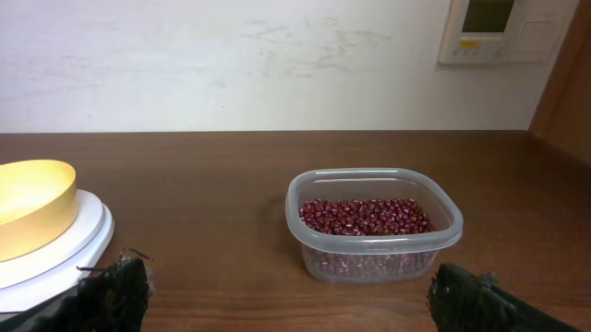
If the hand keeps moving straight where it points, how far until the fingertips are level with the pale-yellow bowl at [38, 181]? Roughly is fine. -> 22 centimeters
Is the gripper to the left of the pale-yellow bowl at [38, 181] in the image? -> no
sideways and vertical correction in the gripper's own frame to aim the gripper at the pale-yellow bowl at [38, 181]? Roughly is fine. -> left by 28 centimeters and down by 8 centimeters
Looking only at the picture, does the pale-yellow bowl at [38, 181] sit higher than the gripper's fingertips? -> yes
